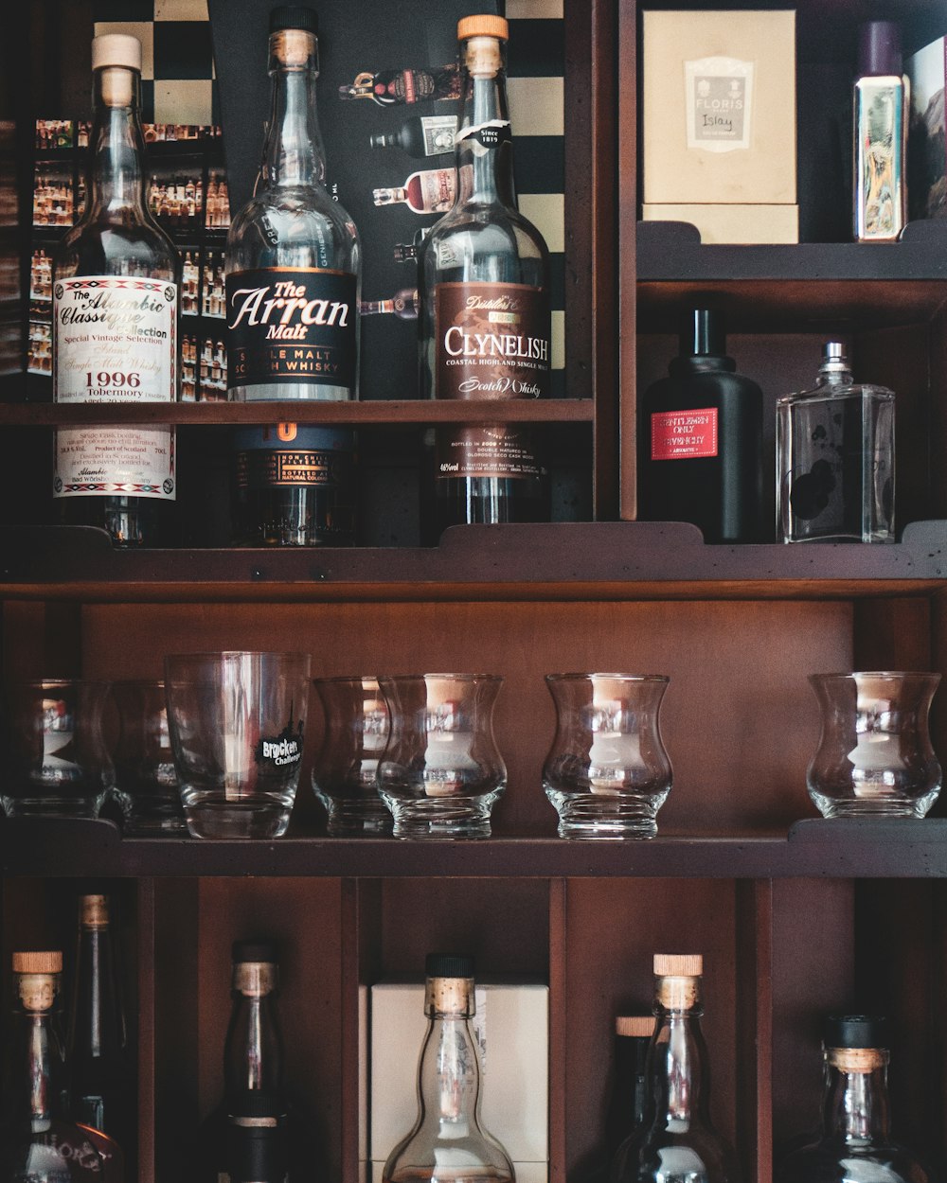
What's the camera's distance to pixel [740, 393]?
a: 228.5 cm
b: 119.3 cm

b: 119.3 cm

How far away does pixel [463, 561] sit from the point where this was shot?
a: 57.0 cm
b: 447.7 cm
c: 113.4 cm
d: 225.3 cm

c: 113.4 cm

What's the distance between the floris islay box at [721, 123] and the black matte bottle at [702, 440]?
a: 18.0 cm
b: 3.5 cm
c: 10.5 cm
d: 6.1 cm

a: 18.0 cm

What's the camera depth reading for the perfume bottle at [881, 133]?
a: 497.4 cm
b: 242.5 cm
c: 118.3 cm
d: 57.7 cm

c: 118.3 cm

